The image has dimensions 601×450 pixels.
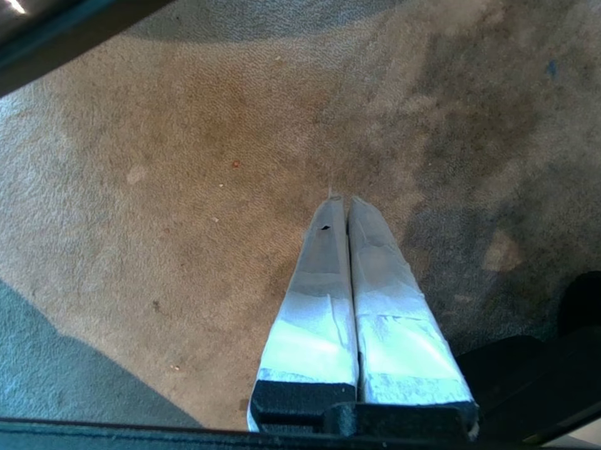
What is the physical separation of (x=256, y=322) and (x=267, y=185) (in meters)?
0.18

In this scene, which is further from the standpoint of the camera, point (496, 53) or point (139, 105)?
point (139, 105)

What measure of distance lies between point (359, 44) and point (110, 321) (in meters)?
0.46

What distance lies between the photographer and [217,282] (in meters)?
0.51

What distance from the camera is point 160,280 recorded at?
1.669 ft

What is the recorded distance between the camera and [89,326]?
530mm

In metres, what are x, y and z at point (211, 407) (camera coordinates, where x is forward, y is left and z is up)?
(0.549, 0.122, -0.251)

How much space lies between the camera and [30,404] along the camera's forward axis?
0.56 m

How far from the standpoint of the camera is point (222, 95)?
454 mm

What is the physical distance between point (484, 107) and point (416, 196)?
12.1cm

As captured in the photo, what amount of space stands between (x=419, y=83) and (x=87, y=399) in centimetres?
59.2

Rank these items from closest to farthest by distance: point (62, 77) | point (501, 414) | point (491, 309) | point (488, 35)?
1. point (501, 414)
2. point (488, 35)
3. point (62, 77)
4. point (491, 309)

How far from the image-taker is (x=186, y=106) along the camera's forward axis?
45.8 cm

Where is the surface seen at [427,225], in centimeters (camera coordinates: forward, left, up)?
(47.7, -15.2, -0.1)

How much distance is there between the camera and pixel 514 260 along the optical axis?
0.48m

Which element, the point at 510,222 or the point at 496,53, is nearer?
the point at 496,53

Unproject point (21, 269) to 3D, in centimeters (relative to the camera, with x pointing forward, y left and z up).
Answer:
(51.7, 35.5, -5.7)

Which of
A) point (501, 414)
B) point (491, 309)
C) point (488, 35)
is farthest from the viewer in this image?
point (491, 309)

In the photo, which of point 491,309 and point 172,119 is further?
point 491,309

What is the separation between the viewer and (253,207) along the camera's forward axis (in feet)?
1.58

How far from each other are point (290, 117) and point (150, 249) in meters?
0.23

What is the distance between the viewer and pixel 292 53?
440mm

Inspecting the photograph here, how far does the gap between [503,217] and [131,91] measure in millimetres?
452
